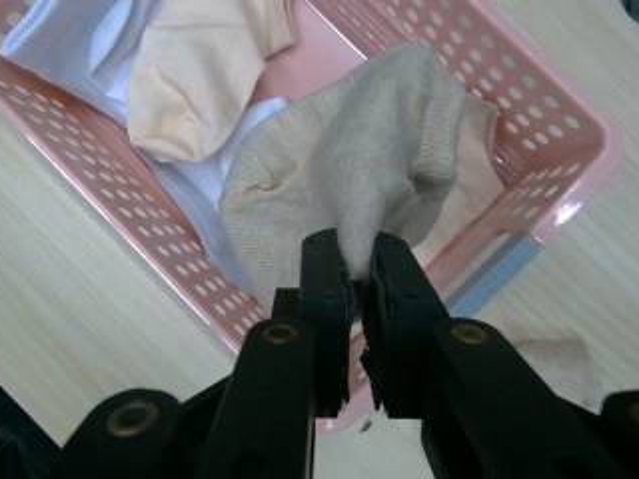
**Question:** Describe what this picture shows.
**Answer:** A black gripper holds a grayish sock over a plastic basket with other socks in it, on a light wood-look surface.

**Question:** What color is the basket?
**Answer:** The basket is pink.

**Question:** what is distance of the beige sock seen at (360,158) to the camera
Reply in plain English.
**Answer:** 0.110 meters, roughly.

**Question:** I wonder if the spot at (230,434) is further away from the camera than the spot at (554,316).
**Answer:** no

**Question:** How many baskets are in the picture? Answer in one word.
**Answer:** One

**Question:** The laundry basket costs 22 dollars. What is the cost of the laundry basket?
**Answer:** The laundry basket costs 22 dollars.

